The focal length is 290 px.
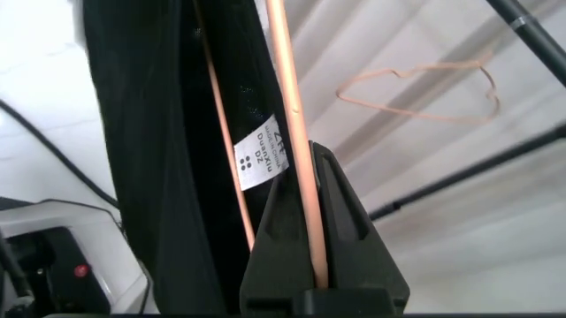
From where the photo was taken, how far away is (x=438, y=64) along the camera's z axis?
2.769 feet

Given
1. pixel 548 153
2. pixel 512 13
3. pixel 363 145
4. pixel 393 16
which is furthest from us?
pixel 363 145

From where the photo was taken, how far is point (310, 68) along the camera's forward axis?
1219mm

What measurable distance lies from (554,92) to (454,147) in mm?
264

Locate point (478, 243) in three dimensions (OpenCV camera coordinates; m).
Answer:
(0.620, 0.266, 0.880)

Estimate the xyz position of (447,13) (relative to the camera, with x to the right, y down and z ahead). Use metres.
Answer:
(0.467, -0.405, 0.783)

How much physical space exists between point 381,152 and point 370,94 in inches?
8.46

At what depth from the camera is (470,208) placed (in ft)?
2.860

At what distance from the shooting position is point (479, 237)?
87.1 cm

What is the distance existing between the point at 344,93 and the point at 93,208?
0.924 metres

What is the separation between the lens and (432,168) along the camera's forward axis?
931 millimetres

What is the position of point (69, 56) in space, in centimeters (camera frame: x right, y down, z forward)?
(-88.5, -42.8, 118.3)

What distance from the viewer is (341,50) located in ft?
3.505

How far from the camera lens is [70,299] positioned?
2.265ft

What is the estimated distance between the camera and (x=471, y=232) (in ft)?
2.907

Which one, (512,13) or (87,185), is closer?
(512,13)

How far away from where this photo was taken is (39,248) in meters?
0.701

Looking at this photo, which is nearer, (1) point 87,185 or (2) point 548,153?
(2) point 548,153

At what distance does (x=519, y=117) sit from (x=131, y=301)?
110.1 cm

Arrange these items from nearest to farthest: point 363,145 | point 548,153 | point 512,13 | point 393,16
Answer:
point 512,13
point 548,153
point 393,16
point 363,145

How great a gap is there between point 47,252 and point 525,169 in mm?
1258

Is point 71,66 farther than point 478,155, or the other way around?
point 71,66

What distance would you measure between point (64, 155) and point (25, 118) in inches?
7.53
